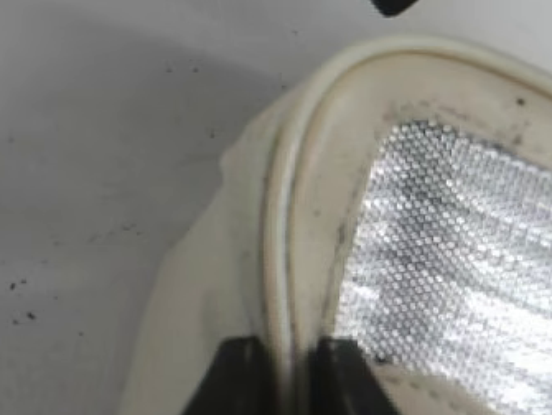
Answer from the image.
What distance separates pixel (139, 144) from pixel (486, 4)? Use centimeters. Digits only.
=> 14.2
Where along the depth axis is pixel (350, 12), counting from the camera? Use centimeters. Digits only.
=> 29.2
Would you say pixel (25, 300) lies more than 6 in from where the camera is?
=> Yep.
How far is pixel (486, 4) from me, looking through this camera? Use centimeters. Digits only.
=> 30.4
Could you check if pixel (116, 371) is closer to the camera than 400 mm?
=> Yep.
